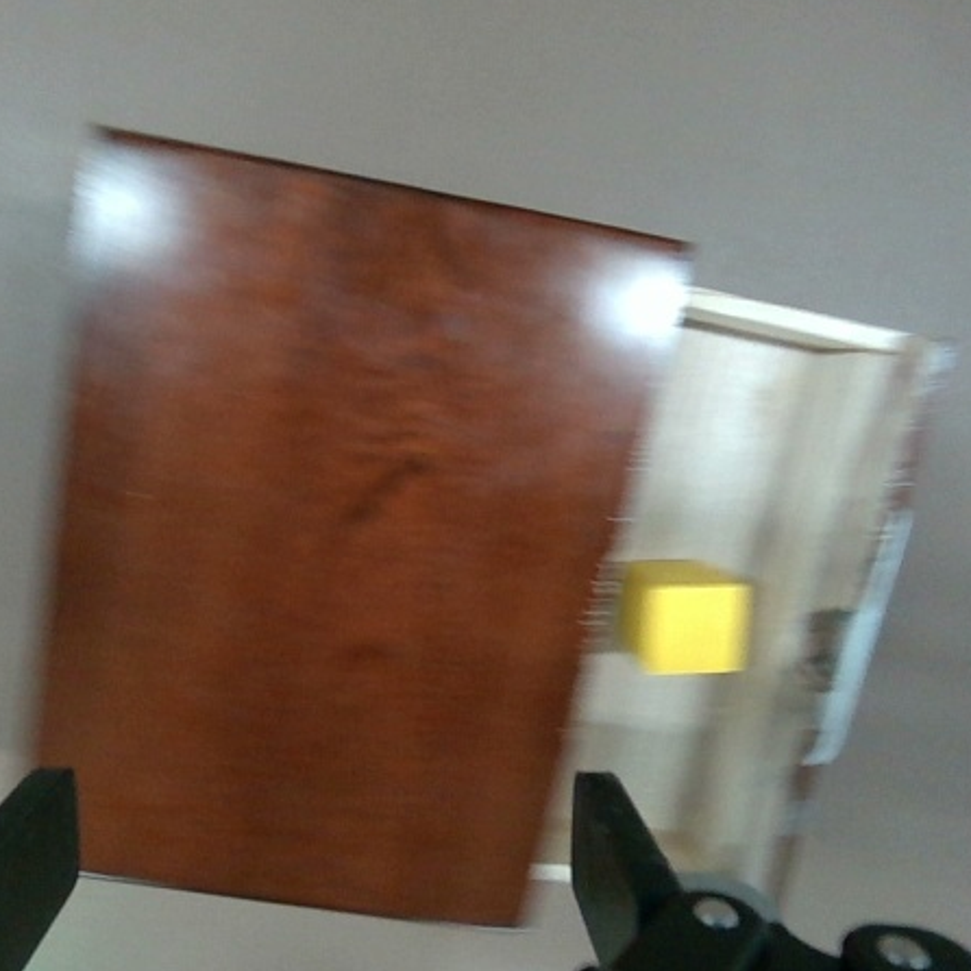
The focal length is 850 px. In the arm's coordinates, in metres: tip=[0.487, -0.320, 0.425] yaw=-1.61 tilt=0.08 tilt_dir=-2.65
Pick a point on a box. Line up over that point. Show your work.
Box: pixel (329, 532)
Spot straight below the gripper: (335, 560)
Gap right in the image ≈ -0.003 m
Gap up in the image ≈ 0.013 m
Image right, in the arm's axes = (cos(yaw), sin(yaw)) = (cos(-1.61), sin(-1.61)) = (-0.039, -0.999)
Image up, in the arm's axes = (-sin(yaw), cos(yaw)) = (0.999, -0.039)
Move = gap right · image right + gap up · image up = -0.003 · (-0.039, -0.999) + 0.013 · (0.999, -0.039) = (0.013, 0.002) m
Goal = tip + move = (0.487, -0.320) + (0.013, 0.002) = (0.500, -0.318) m
Length of the move = √(0.013² + 0.002²) = 0.013 m
Lined up before the move (within 0.02 m)? 0.013 < 0.02, so yes
